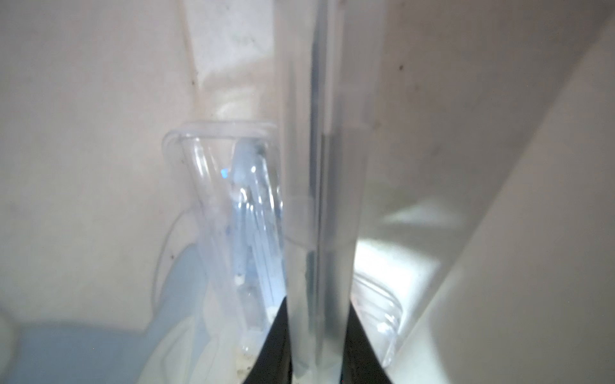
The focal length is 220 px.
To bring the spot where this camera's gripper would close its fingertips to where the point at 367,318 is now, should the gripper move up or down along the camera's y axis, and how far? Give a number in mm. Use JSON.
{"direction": "down", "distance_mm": 24}

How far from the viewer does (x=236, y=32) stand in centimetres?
7.7

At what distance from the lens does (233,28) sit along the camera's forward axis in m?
0.08

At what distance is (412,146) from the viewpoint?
8.0cm

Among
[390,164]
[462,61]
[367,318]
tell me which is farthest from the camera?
[367,318]

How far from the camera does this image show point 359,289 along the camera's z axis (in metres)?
0.13

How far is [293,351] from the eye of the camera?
2.92 inches

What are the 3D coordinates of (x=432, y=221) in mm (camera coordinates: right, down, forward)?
(51, 12, 87)

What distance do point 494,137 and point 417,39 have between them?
35mm

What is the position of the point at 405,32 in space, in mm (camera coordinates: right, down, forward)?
(30, -46, 67)

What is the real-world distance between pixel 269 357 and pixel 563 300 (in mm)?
91

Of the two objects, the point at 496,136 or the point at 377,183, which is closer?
the point at 496,136

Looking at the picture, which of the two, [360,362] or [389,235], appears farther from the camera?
[389,235]

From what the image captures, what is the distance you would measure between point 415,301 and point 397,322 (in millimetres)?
23

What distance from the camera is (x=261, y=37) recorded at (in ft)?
0.25

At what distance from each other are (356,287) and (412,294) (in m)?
0.03

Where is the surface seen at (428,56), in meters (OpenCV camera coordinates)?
(0.037, -0.038, 0.065)

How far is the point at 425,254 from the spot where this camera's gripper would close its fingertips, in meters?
0.06

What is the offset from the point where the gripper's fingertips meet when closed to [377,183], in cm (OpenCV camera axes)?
(3.2, -5.3, 0.4)

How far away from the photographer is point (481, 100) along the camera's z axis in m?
0.06

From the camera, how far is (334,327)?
0.07 m

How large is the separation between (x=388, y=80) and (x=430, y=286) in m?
0.09

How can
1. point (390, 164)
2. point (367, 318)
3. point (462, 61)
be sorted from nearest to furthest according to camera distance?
point (462, 61), point (390, 164), point (367, 318)

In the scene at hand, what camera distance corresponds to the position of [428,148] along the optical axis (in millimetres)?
76

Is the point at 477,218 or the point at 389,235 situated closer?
the point at 477,218
